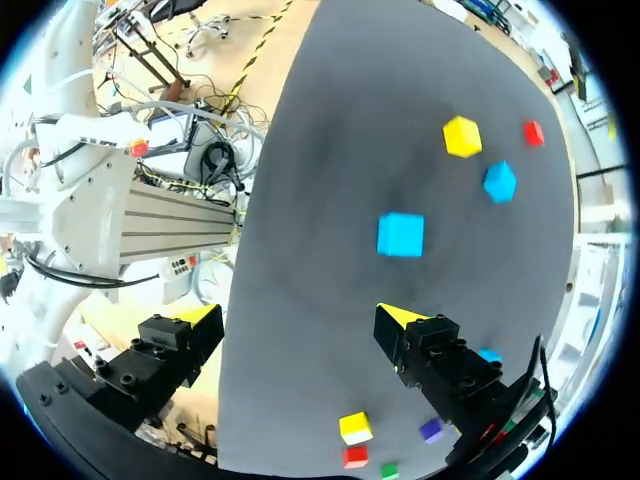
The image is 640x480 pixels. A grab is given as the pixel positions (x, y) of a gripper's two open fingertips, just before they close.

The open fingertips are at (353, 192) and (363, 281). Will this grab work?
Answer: No

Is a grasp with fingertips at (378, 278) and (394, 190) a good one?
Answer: Yes

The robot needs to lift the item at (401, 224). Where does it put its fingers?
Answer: [[352, 227], [433, 235]]

